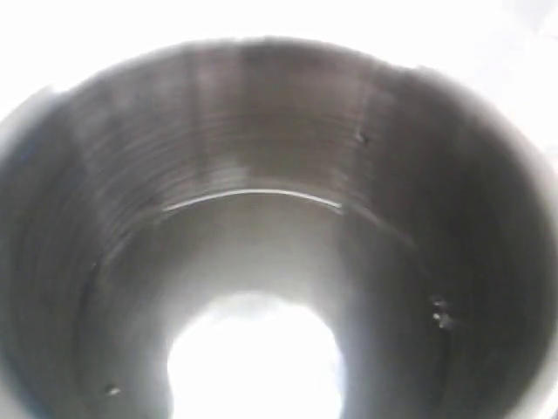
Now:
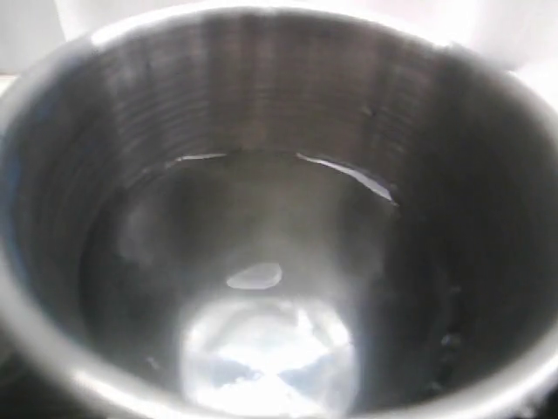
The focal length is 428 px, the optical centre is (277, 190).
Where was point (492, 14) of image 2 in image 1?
out of view
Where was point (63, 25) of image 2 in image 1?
out of view
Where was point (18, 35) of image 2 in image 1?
out of view
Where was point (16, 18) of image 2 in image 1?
out of view
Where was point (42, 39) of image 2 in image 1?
out of view
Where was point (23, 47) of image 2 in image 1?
out of view
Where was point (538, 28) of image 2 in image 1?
out of view
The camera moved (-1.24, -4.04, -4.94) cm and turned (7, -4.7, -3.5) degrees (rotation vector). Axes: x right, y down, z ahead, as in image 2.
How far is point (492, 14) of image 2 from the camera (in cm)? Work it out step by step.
Same point in image 1: out of view, so can't triangulate
Depth by eye ≈ 48.9 cm
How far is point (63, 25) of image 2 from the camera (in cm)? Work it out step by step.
Same point in image 1: out of view, so can't triangulate
Depth by eye ≈ 45.4 cm
